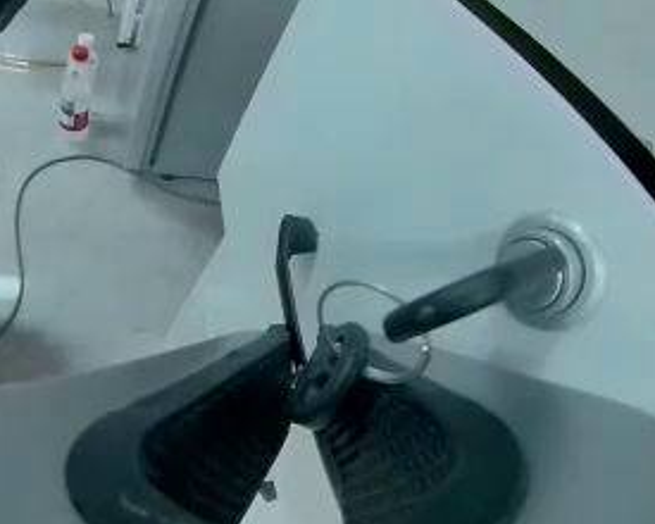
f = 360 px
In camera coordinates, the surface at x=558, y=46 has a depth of 9cm.
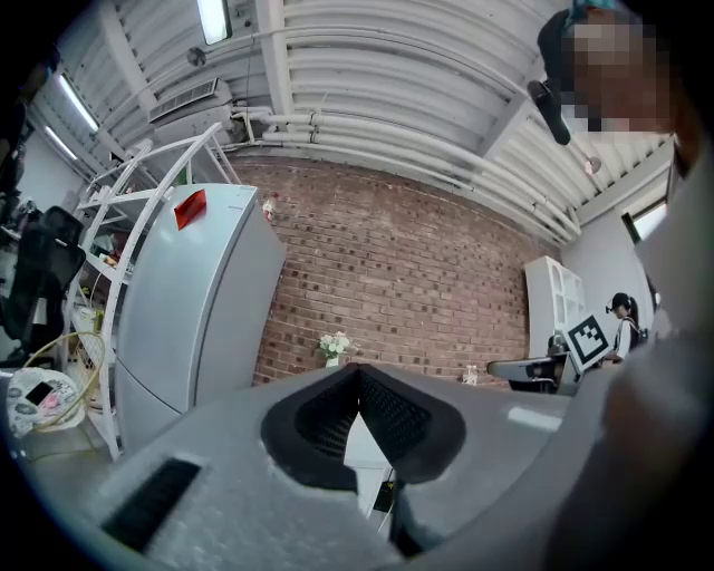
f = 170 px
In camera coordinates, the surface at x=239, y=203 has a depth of 51cm.
